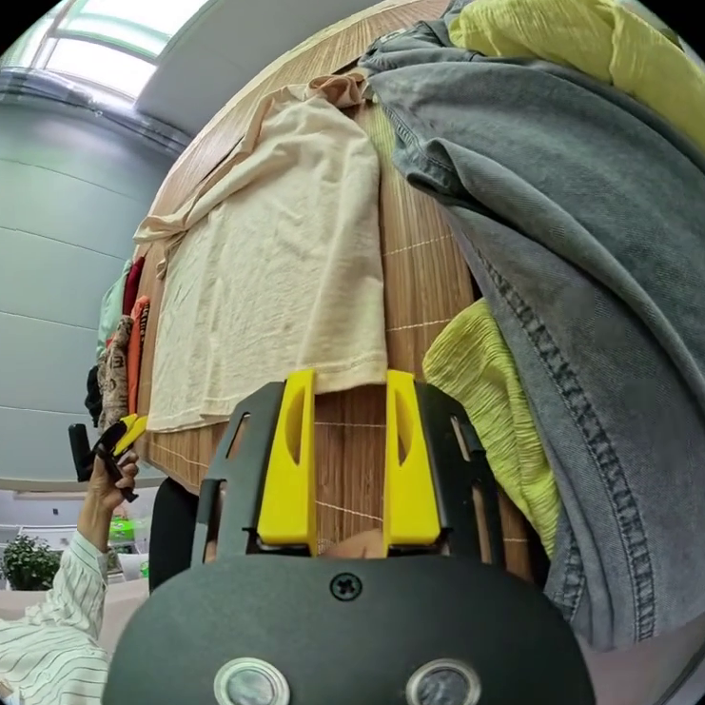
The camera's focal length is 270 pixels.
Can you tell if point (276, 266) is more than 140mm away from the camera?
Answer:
Yes
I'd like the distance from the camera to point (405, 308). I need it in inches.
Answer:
About 7.7in
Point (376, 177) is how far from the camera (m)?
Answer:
About 0.238m
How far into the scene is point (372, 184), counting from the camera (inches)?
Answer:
About 9.2in
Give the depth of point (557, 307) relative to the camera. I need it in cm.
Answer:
About 9.1cm
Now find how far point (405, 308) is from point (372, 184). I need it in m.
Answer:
About 0.140m
